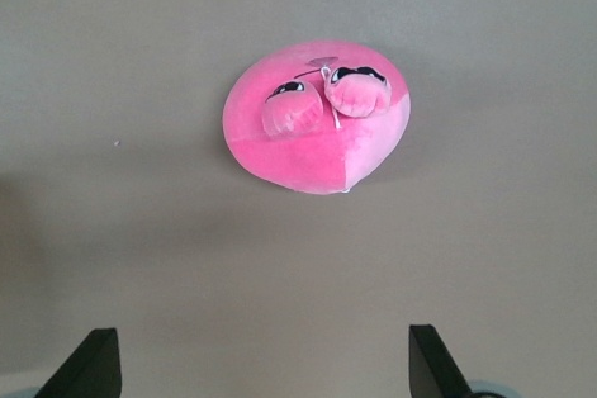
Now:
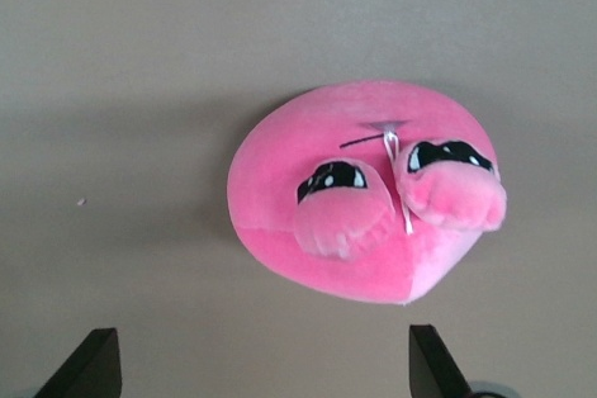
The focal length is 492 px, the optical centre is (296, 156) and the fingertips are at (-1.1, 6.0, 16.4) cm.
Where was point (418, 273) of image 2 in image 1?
[348, 157]
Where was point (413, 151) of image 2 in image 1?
[335, 72]
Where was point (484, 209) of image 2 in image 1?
[374, 99]
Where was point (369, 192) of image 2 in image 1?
[305, 92]
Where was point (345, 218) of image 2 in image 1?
[290, 105]
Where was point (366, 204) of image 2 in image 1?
[302, 98]
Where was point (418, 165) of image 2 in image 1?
[337, 78]
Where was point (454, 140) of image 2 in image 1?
[363, 66]
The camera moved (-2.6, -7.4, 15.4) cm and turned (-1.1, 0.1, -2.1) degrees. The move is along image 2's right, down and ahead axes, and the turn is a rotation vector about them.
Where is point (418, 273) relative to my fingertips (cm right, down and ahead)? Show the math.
Same point in image 1: (348, 157)
Lens distortion: small
With the camera's turn undone = (348, 157) rotated by (1.1, -0.1, 2.1) degrees = (347, 149)
Parallax in y = 149 - 273 = -124 px
Pixels from centre = 149 - 156 = -7 px
Depth = (focal length * move down - pixels from centre * move ahead) / parallax = (492 * (-7.4) - (-7) * 15.4) / (-124) = (-3640.8 - (-107.8)) / (-124) = -3533 / (-124) = 28.5 cm
Right of the camera = (x - centre x) * depth / focal length = (418 - 296) * 28.5 / 492 = 7.1 cm
Down from the camera = (y - centre y) * depth / focal length = (273 - 156) * 28.5 / 492 = 6.8 cm
From the fingertips = (right, down, depth) - fingertips = (7.1, 6.8, 28.5) - (-1.1, 6.0, 16.4) = (8.2, 0.8, 12.1) cm
Between the fingers? no
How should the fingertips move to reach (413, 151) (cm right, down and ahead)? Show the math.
Same point in image 1: (335, 72)
Lens distortion: small
With the camera's turn undone = (335, 72) rotated by (1.1, -0.1, 2.1) degrees = (338, 64)
Parallax in y = 64 - 151 = -87 px
Pixels from centre = 64 - 156 = -92 px
Depth = (focal length * move down - pixels from centre * move ahead) / parallax = (492 * (-7.4) - (-92) * 15.4) / (-87) = (-3640.8 - (-1416.8)) / (-87) = -2224 / (-87) = 25.6 cm
Right of the camera = (x - centre x) * depth / focal length = (413 - 296) * 25.6 / 492 = 6.1 cm
Down from the camera = (y - centre y) * depth / focal length = (151 - 156) * 25.6 / 492 = -0.3 cm
From the fingertips = (right, down, depth) - fingertips = (6.1, -0.3, 25.6) - (-1.1, 6.0, 16.4) = (7.2, -6.3, 9.2) cm
Between the fingers? no
